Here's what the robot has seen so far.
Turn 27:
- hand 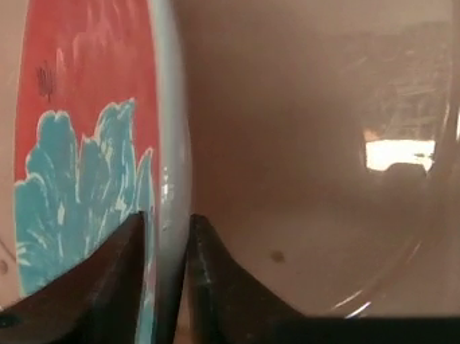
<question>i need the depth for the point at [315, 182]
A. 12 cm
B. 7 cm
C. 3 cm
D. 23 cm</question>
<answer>D. 23 cm</answer>
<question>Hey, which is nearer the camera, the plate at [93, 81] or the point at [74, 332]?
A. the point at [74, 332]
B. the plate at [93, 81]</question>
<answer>A. the point at [74, 332]</answer>
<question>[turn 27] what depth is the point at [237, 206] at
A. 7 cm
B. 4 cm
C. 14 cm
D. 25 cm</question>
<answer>D. 25 cm</answer>
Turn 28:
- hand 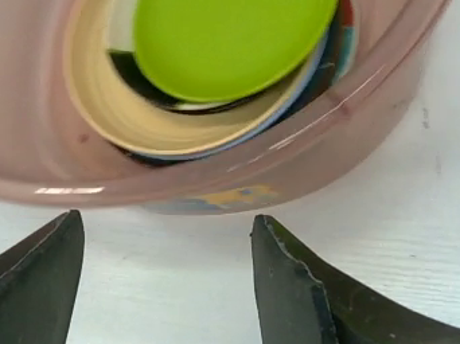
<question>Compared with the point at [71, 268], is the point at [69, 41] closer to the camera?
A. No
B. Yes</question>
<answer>A. No</answer>
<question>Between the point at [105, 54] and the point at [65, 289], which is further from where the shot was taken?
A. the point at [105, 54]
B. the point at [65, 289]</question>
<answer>A. the point at [105, 54]</answer>
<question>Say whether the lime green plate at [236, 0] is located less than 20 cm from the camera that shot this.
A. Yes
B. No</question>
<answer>B. No</answer>
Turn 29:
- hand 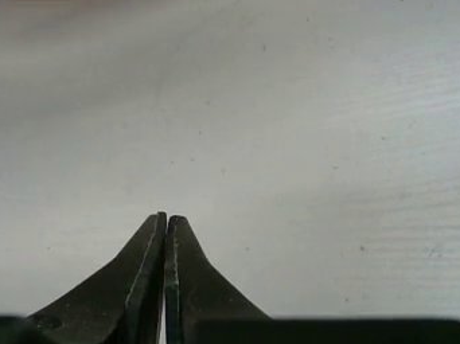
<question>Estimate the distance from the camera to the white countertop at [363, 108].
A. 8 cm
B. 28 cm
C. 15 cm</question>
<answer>B. 28 cm</answer>
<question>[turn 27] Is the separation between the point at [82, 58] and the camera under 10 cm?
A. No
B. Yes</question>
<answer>A. No</answer>
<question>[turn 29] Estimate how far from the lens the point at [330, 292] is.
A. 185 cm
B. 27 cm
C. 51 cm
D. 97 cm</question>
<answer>B. 27 cm</answer>
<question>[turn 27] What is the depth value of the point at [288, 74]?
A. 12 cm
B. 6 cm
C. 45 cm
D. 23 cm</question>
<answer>D. 23 cm</answer>
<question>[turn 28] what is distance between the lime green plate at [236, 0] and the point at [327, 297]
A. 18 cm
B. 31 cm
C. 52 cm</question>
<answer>B. 31 cm</answer>
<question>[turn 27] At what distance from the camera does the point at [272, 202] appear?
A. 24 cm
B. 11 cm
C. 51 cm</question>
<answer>A. 24 cm</answer>
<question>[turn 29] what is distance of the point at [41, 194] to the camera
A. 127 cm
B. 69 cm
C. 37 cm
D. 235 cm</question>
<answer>C. 37 cm</answer>
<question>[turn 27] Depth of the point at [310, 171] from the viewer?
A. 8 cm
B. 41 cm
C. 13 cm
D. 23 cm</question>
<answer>D. 23 cm</answer>
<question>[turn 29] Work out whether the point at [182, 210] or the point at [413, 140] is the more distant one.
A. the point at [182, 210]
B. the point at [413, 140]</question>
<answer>A. the point at [182, 210]</answer>
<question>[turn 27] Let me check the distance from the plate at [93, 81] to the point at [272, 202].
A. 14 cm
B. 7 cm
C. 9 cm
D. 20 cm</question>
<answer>C. 9 cm</answer>
